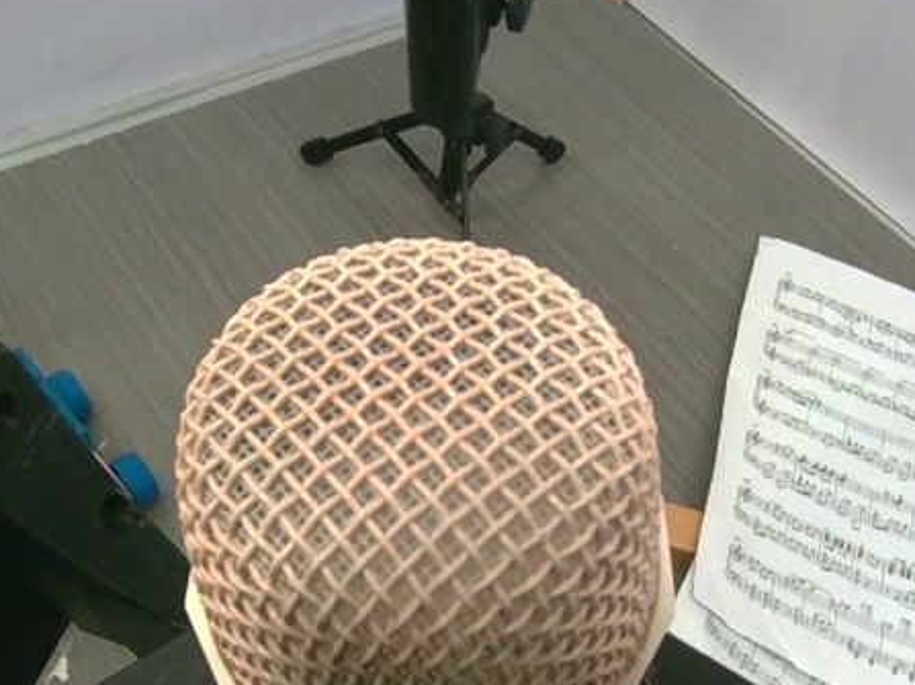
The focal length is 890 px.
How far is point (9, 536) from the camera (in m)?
0.155
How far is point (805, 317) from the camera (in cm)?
56.3
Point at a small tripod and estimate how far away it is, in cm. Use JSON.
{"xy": [492, 129], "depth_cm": 52.0}
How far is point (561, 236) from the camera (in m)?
0.585
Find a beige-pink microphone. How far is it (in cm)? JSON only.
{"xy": [418, 497], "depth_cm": 7.5}
